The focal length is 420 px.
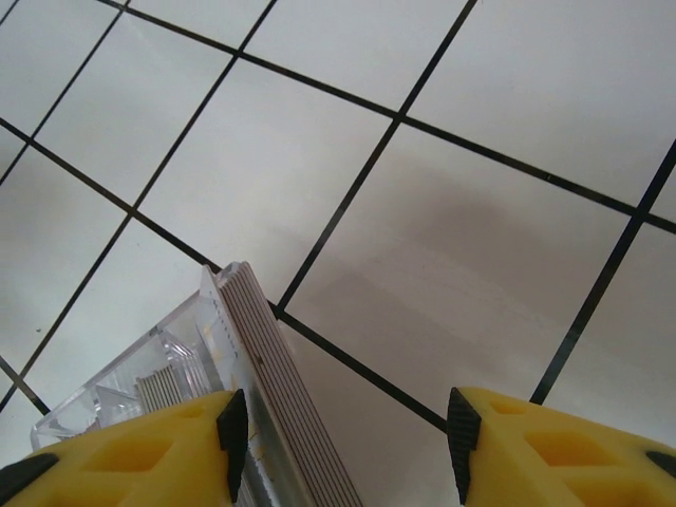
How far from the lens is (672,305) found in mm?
138

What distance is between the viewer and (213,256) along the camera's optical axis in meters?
0.19

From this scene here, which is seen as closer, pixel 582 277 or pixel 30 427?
pixel 582 277

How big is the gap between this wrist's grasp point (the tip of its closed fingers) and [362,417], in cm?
6.8

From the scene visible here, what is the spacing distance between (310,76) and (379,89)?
0.04 meters

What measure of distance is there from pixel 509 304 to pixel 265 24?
187mm

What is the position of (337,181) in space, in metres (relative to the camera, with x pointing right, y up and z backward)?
(0.000, 0.034, -0.185)

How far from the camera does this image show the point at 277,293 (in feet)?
0.59

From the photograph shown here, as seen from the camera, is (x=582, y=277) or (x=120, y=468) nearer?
(x=120, y=468)

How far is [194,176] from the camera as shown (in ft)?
0.68

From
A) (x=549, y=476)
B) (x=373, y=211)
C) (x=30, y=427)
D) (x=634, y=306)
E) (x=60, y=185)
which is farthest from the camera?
(x=60, y=185)

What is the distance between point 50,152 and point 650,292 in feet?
0.99

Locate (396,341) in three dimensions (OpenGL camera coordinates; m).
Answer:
(0.023, -0.032, -0.160)

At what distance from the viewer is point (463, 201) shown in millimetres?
166

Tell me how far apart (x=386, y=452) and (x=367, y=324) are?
47mm

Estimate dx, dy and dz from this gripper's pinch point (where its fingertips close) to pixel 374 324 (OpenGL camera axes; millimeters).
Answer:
(12, 8, -71)

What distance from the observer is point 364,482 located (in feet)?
0.49

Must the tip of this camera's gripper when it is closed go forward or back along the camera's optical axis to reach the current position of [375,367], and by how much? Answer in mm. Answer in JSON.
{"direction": "forward", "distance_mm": 67}

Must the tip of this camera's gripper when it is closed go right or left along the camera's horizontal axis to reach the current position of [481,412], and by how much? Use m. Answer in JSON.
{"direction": "right", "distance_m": 0.024}

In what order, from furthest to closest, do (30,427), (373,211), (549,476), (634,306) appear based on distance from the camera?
(30,427) → (373,211) → (634,306) → (549,476)

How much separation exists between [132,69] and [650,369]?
28.6cm

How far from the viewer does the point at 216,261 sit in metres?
0.19

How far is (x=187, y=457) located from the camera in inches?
2.48

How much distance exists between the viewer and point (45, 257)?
0.22 m

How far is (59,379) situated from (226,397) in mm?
162

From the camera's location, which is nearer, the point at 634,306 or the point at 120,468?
the point at 120,468

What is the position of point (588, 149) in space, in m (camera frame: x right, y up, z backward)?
(0.096, 0.041, -0.158)
